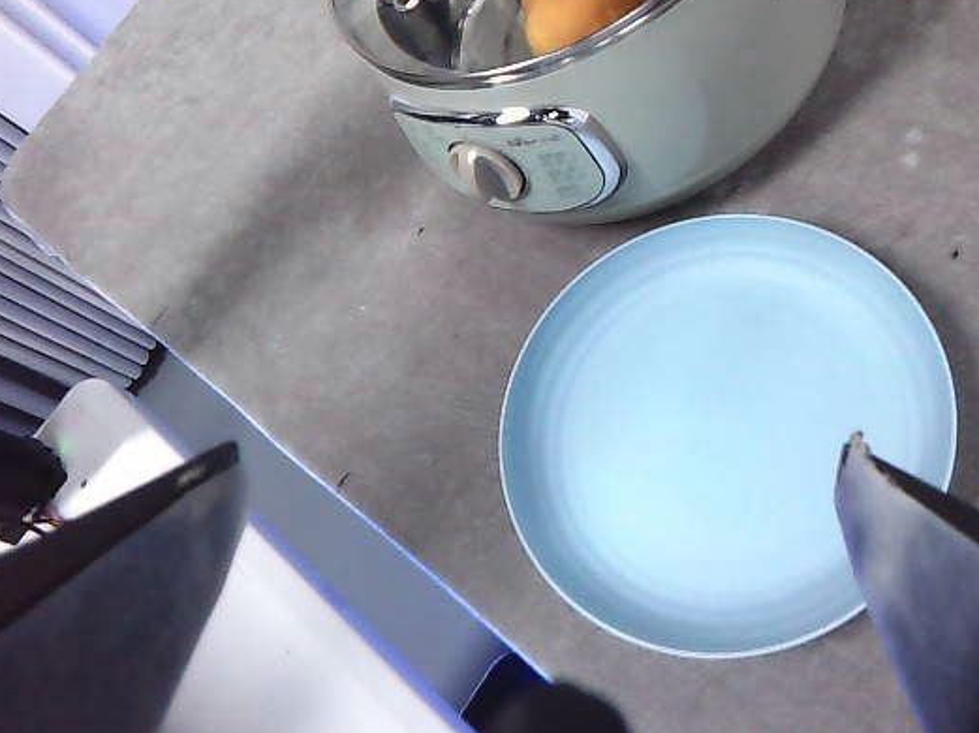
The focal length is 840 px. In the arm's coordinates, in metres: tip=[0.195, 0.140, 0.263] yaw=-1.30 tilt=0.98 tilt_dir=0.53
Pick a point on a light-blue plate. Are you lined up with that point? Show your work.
Light-blue plate: pixel (694, 380)
Spot straight below the gripper: (776, 691)
Offset right in the picture ≈ -0.018 m
Offset up in the picture ≈ 0.135 m
Picture right, in the arm's axes = (cos(yaw), sin(yaw)) = (cos(-1.30), sin(-1.30)) = (0.267, -0.964)
Picture up, in the arm's axes = (-sin(yaw), cos(yaw)) = (0.964, 0.267)
Move = offset right · picture right + offset up · picture up = -0.018 · (0.267, -0.964) + 0.135 · (0.964, 0.267) = (0.125, 0.053) m
Target = tip + move = (0.195, 0.140) + (0.125, 0.053) = (0.320, 0.193) m
Distance to move = √(0.125² + 0.053²) = 0.136 m
Lined up (within 0.02 m)? 0.136 ≥ 0.02, so no
